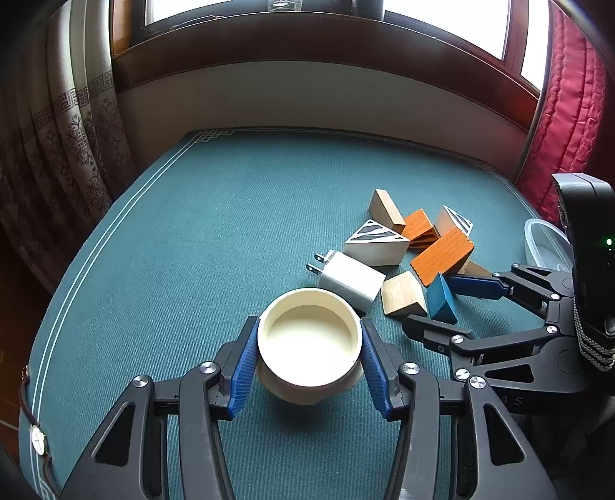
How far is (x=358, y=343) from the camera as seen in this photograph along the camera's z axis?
101mm

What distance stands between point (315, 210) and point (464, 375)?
21.2cm

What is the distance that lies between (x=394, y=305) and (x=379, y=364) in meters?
0.095

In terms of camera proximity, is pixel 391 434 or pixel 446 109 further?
pixel 446 109

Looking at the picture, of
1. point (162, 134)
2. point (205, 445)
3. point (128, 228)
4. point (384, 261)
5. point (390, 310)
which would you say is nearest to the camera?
point (205, 445)

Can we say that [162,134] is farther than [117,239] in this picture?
Yes

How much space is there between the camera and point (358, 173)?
31.8 cm

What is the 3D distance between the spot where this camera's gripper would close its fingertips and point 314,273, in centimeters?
7.0

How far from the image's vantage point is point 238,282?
0.608ft

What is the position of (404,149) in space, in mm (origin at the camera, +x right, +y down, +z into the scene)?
(194, -224, 412)

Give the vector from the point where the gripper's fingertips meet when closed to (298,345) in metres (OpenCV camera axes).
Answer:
(-0.004, 0.008, -0.017)

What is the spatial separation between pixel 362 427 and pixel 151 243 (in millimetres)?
250

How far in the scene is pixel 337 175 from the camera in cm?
30.9

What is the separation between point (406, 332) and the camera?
6.01 inches

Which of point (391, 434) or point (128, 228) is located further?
point (128, 228)

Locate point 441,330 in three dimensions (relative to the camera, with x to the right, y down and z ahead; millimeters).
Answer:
(83, 43, 126)

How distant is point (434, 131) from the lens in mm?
433

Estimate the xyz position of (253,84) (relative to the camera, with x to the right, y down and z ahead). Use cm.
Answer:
(-11.2, -36.1, 37.8)

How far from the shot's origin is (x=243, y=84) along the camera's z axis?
1.237ft

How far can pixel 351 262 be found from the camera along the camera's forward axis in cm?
17.6

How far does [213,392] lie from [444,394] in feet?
0.267

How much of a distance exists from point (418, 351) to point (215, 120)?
559 mm

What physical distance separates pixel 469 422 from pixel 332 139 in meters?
0.456

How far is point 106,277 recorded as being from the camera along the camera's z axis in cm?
17.5

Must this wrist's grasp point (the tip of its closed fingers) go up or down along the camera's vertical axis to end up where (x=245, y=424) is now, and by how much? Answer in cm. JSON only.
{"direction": "down", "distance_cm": 6.4}

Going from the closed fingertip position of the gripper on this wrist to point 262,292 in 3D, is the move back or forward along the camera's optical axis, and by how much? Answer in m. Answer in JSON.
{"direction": "forward", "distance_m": 0.050}

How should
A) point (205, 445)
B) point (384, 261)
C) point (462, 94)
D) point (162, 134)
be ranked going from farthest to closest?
point (162, 134) → point (462, 94) → point (384, 261) → point (205, 445)
